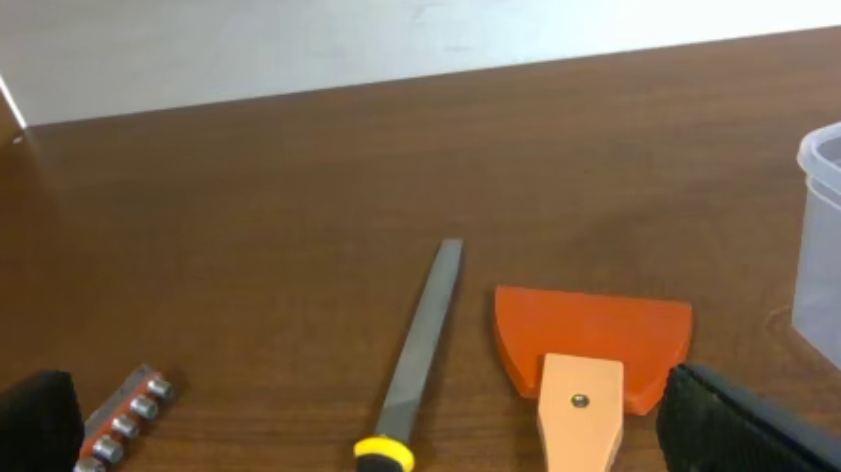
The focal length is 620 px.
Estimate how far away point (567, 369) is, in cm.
27.6
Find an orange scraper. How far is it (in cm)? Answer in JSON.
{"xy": [592, 348], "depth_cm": 29.2}
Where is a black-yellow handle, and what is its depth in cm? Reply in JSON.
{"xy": [382, 454], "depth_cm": 25.7}
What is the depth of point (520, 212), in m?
0.41
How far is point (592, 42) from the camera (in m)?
0.59
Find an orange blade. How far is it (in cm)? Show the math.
Position in the image: (630, 331)
Edge pixels: (497, 343), (683, 359)
Apparent size = √((683 − 497)² + (359 − 343)²) = 187 px
Actual size ≈ 8.5 cm
Distance from the camera = focal length × actual size / apparent size = 620 × 8.5 / 187 = 28.2 cm
